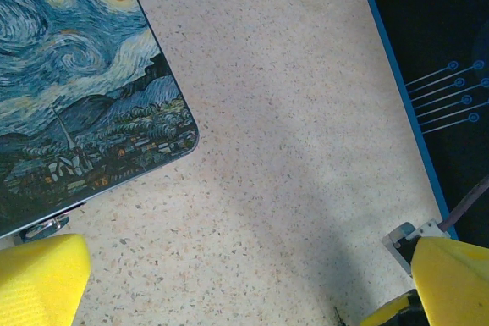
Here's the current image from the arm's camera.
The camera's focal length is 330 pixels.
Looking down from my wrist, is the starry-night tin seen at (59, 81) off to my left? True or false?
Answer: true
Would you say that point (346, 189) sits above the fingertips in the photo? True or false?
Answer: true
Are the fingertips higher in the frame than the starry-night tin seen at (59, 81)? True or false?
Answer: false
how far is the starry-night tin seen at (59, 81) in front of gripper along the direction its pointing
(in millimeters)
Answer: about 84 mm
